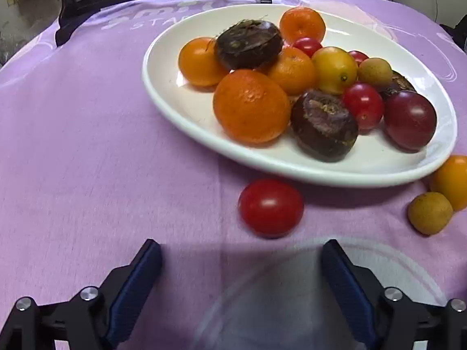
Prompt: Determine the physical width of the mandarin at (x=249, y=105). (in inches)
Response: My estimate is 1.7 inches.

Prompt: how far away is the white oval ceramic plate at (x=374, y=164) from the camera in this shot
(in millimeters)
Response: Roughly 140 millimeters from the viewpoint.

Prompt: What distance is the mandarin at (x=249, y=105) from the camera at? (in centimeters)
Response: About 12.3 centimeters.

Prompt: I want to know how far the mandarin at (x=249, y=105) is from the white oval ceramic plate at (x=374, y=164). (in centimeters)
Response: About 8.5 centimeters.

